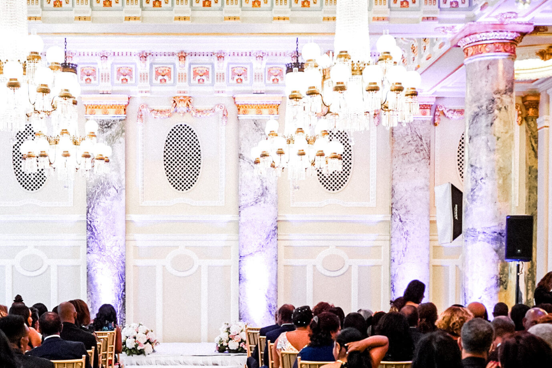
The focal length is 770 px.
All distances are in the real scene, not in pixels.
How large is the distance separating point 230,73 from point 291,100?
21.0 feet

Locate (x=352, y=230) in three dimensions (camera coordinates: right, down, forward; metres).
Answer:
(1.53, 0.95, 15.78)

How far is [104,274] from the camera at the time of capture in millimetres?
14807

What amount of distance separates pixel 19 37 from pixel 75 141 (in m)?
5.10

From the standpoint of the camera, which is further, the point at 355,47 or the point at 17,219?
the point at 17,219

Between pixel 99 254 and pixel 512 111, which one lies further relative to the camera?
pixel 99 254

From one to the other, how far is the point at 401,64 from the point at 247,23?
2.95 m

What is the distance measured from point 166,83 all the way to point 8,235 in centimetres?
440

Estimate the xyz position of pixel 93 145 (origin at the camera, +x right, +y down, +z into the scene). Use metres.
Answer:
(-2.82, -0.59, 11.85)

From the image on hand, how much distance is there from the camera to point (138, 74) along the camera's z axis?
14679mm

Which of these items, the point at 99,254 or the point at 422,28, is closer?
the point at 422,28

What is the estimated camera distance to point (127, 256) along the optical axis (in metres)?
15.1

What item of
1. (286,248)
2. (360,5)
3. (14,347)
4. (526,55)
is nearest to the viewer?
(14,347)

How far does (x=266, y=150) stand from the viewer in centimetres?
1234

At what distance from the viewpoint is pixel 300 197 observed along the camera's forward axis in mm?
15719

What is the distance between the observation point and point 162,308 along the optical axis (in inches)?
598

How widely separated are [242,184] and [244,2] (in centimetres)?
554

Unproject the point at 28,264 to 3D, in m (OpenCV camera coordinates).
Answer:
(-4.96, 1.60, 15.05)

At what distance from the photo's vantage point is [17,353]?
5.06 m

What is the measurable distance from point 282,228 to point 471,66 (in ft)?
20.2

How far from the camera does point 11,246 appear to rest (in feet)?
49.3

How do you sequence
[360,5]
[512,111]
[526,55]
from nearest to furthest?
[360,5], [512,111], [526,55]

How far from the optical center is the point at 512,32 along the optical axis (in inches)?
403
